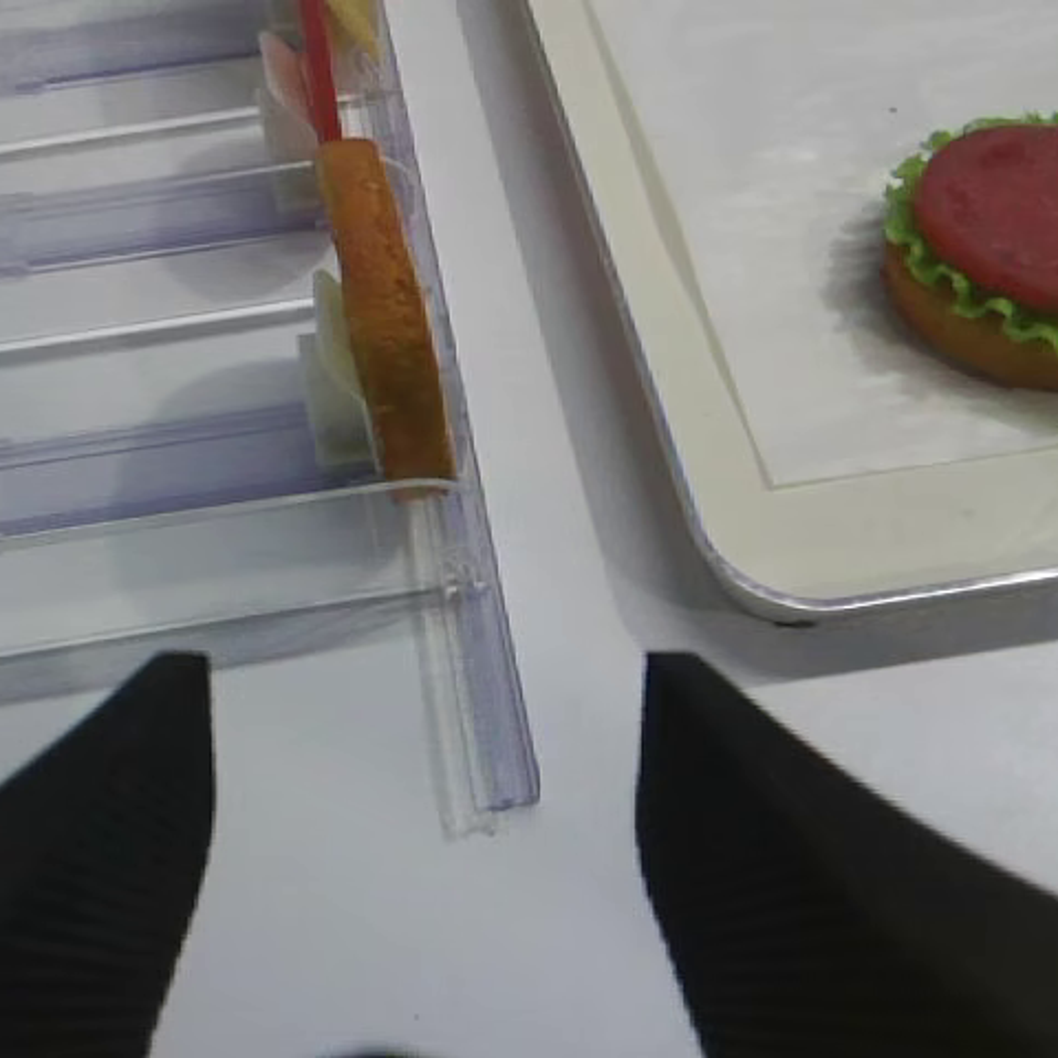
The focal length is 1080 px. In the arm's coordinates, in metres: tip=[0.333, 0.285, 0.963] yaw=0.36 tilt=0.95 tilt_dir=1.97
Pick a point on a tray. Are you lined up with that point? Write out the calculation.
Tray: at (750, 552)
Spot straight below the gripper: (459, 967)
Error right in the image ≈ 0.085 m
Error up in the image ≈ 0.106 m
Image right, in the arm's axes = (cos(yaw), sin(yaw)) = (cos(0.36), sin(0.36)) = (0.936, 0.352)
Image up, in the arm's axes = (-sin(yaw), cos(yaw)) = (-0.352, 0.936)
Move = error right × image right + error up × image up = 0.085 × (0.936, 0.352) + 0.106 × (-0.352, 0.936) = (0.042, 0.129) m
Goal = tip + move = (0.333, 0.285) + (0.042, 0.129) = (0.375, 0.414) m
Distance to move = √(0.042² + 0.129²) = 0.136 m
Lined up (within 0.02 m)? 0.136 ≥ 0.02, so no
